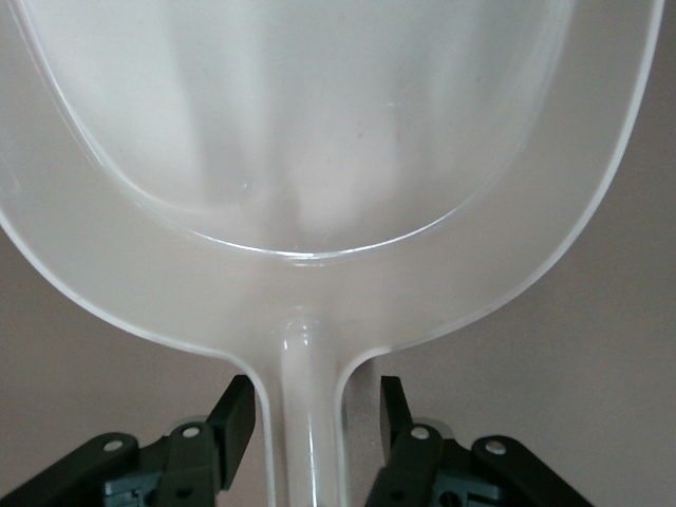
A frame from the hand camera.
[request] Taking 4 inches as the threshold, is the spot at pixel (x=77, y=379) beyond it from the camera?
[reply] yep
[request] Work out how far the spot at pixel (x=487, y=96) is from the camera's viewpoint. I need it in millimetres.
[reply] 155 millimetres
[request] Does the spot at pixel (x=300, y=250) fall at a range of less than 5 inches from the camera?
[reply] nope
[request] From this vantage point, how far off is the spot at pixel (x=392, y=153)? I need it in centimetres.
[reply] 16.5 centimetres
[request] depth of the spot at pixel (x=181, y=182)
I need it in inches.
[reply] 6.6 inches
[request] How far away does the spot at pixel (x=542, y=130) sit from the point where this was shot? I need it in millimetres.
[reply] 150 millimetres
